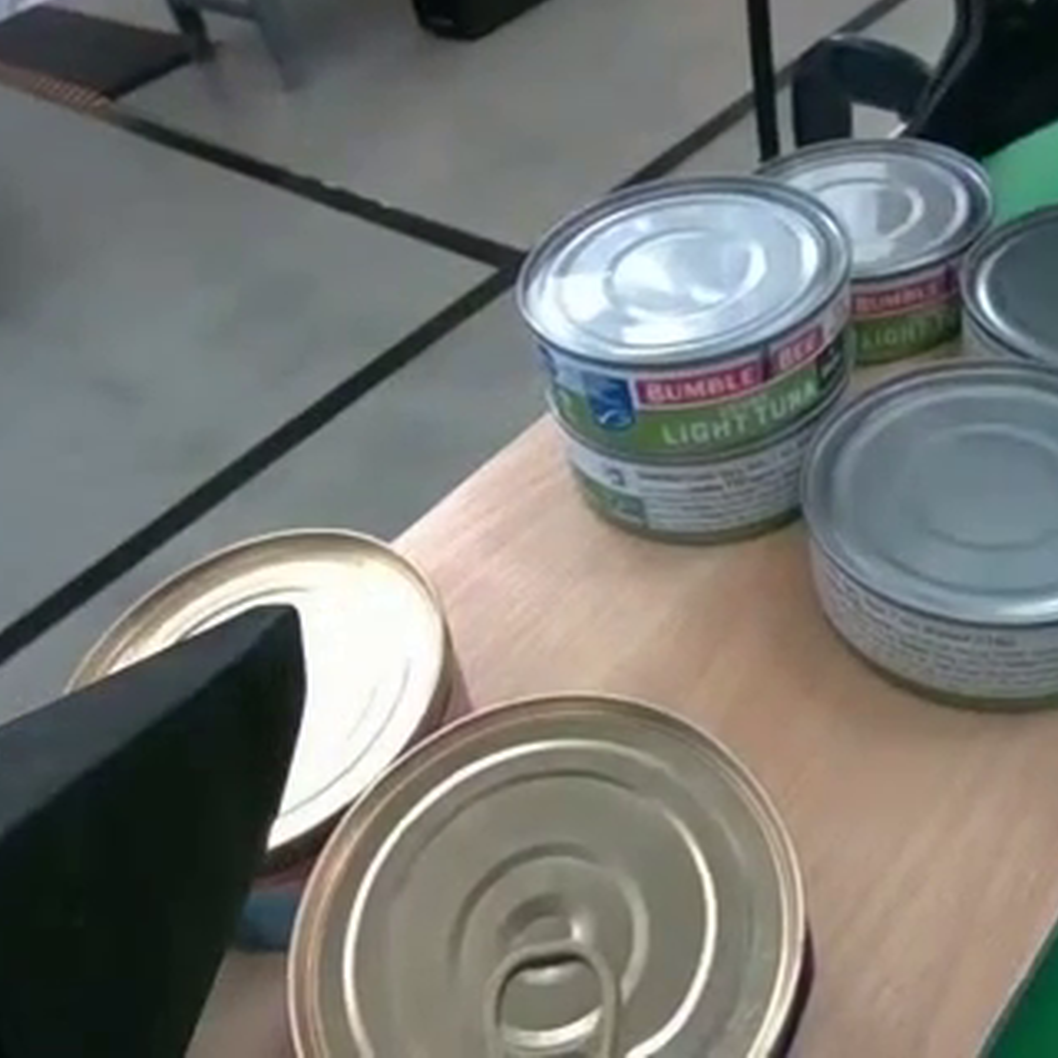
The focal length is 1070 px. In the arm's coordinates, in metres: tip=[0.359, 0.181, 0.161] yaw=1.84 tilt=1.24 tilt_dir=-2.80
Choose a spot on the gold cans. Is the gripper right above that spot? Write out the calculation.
Gold cans: at (550, 874)
Going straight down, the gripper lands at: (797, 1015)
Offset right in the image ≈ -0.039 m
Offset up in the image ≈ 0.027 m
Image right, in the arm's axes = (cos(yaw), sin(yaw)) = (cos(1.84), sin(1.84)) = (-0.266, 0.964)
Image up, in the arm's axes = (-sin(yaw), cos(yaw)) = (-0.964, -0.266)
Move = offset right × image right + offset up × image up = -0.039 × (-0.266, 0.964) + 0.027 × (-0.964, -0.266) = (-0.016, -0.045) m
Target = tip + move = (0.359, 0.181) + (-0.016, -0.045) = (0.343, 0.136) m
Distance to move = √((-0.016)² + (-0.045)²) = 0.048 m
Lined up (within 0.02 m)? 0.048 ≥ 0.02, so no
